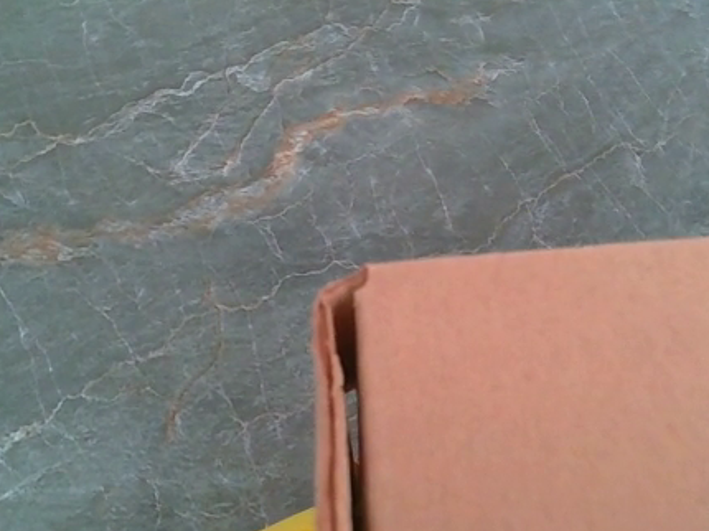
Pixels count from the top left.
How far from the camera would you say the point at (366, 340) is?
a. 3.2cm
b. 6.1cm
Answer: b.
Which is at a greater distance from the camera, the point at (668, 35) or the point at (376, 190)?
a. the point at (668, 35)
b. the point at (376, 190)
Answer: a.
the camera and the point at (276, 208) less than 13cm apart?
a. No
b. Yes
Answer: a.
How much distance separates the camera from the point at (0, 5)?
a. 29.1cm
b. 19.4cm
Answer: b.
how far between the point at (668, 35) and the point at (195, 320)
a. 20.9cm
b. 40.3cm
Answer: a.
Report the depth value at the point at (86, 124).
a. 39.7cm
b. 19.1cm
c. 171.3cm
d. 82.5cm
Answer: b.
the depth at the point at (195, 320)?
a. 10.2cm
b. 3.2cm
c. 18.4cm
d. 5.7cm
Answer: c.
